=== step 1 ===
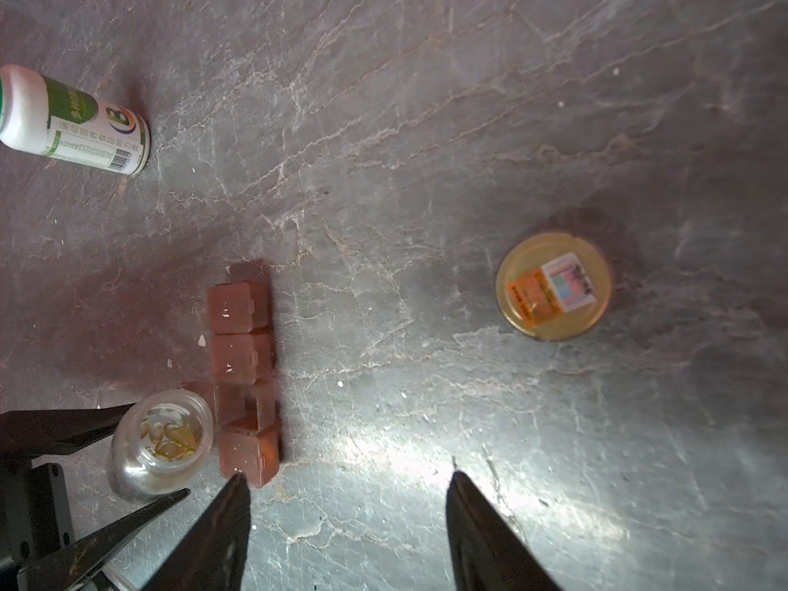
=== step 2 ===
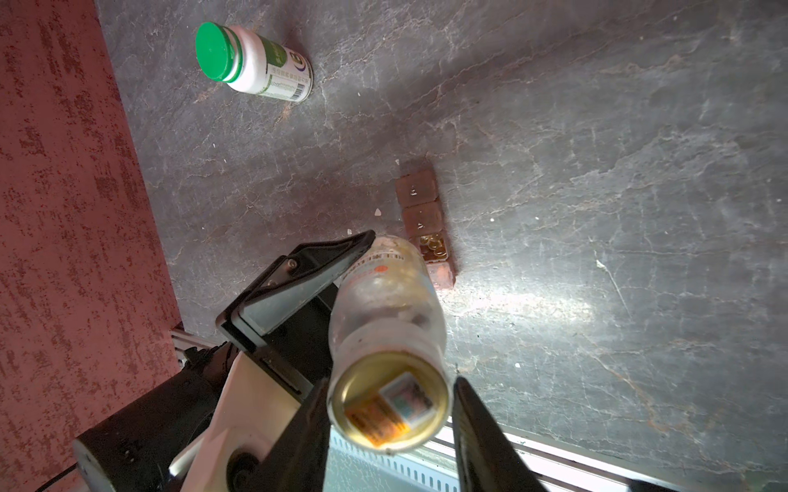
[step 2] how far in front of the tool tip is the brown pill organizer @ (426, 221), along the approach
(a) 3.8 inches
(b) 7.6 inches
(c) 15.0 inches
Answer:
(b) 7.6 inches
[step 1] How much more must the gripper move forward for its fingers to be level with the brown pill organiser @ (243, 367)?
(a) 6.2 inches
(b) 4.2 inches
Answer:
(b) 4.2 inches
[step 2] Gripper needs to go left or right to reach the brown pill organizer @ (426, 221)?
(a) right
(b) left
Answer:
(a) right
